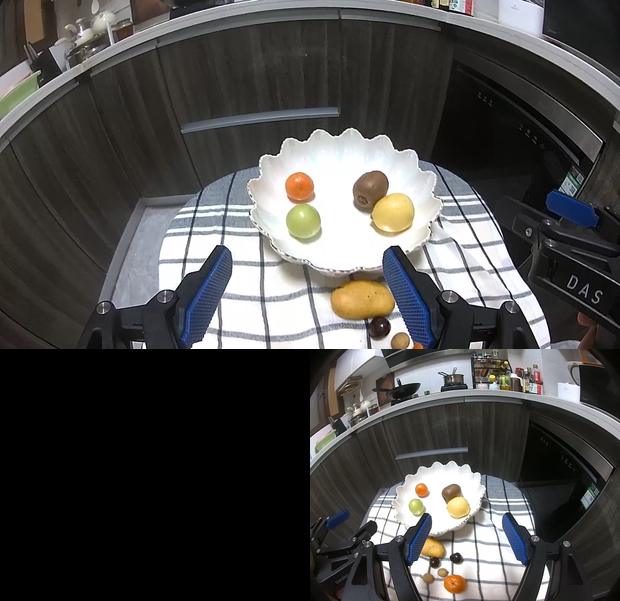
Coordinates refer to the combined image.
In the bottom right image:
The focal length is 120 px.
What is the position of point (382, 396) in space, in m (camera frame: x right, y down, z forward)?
(-0.968, -0.989, 0.836)

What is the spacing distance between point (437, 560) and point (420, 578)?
7.2 centimetres

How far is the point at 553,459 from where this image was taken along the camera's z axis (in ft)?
1.423

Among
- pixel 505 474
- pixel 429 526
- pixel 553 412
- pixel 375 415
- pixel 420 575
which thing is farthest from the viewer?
pixel 505 474

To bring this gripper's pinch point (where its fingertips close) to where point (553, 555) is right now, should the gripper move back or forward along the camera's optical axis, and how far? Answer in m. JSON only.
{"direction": "back", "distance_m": 0.073}

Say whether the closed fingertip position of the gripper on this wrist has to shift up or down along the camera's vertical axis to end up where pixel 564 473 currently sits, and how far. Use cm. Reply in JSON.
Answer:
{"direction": "up", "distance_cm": 7.2}

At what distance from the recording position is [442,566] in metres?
0.233

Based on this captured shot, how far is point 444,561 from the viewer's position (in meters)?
0.241

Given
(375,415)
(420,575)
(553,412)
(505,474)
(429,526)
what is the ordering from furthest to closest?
(505,474)
(375,415)
(553,412)
(420,575)
(429,526)

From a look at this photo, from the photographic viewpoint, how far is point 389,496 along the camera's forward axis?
0.419 m

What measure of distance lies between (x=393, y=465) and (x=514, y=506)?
0.958m

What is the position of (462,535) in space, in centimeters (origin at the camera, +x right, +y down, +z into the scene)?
(-1.2, 14.2, 29.5)

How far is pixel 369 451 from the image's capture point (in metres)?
0.758

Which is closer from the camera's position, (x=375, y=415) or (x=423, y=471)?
(x=423, y=471)

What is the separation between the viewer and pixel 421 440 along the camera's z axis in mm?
742

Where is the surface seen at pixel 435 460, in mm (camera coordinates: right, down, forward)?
(-233, -162, 851)

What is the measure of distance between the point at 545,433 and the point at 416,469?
918mm

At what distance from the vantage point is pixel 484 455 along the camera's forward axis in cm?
82.4

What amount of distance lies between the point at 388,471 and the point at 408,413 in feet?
1.844

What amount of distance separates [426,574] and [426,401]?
782 mm

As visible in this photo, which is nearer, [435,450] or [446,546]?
[446,546]

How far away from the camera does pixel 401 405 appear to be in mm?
546

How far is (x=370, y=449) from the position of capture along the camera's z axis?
2.445ft

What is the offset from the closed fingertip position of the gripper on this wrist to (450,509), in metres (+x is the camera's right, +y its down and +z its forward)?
(-0.046, 0.036, 0.182)

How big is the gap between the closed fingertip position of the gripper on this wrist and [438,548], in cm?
17.8

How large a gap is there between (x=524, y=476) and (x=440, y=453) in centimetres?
62.5

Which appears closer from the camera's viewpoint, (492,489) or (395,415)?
(492,489)
